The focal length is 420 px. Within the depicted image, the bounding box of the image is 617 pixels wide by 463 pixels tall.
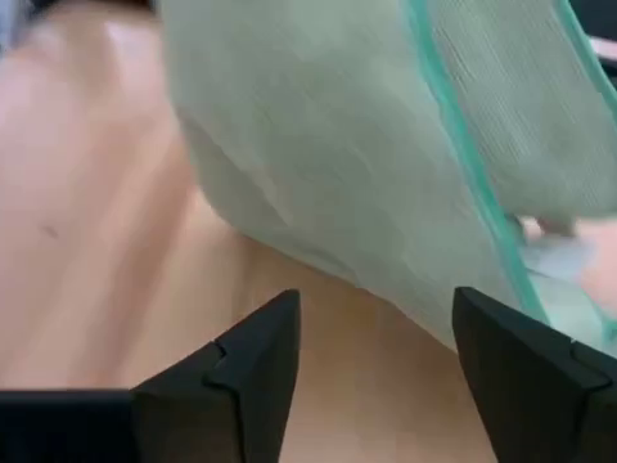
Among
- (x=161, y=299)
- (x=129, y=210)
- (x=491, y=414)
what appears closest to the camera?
(x=491, y=414)

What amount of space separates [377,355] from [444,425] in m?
0.045

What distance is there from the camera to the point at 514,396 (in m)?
0.074

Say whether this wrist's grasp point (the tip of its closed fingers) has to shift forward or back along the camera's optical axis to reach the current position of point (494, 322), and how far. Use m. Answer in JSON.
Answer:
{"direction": "back", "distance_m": 0.027}

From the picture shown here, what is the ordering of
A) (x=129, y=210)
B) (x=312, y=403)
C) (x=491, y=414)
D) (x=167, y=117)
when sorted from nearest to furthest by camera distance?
(x=491, y=414), (x=312, y=403), (x=129, y=210), (x=167, y=117)

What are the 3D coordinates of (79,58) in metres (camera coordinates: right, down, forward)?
(-0.189, -0.143, 0.357)

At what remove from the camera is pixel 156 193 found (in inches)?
10.57

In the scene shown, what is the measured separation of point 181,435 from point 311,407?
16.2cm

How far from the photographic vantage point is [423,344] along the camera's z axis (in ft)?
0.727

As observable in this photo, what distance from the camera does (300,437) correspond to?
18.4 centimetres

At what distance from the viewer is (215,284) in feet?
0.754

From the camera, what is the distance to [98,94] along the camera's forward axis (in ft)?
1.075

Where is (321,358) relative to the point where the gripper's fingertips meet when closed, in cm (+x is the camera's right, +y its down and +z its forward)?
(-1.1, 4.5, 10.2)

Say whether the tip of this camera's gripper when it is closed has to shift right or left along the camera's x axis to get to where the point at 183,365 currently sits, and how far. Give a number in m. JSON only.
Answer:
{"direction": "left", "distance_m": 0.038}

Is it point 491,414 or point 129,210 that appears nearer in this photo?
point 491,414

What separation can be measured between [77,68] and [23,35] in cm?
7.1

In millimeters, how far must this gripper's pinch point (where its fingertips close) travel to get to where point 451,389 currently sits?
128

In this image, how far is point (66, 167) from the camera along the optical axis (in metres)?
0.273

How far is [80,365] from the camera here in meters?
0.194

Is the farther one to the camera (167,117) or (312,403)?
(167,117)

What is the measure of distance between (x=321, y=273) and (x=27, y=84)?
268mm

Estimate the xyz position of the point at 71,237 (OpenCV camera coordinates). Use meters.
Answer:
(-0.131, 0.003, 0.239)

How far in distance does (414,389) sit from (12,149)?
0.284 meters

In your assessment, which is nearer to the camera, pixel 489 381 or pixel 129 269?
pixel 489 381

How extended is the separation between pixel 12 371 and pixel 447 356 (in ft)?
0.674

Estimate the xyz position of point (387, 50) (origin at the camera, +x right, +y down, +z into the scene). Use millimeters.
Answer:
(25, -58, 132)

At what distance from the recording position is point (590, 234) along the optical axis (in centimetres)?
29.5
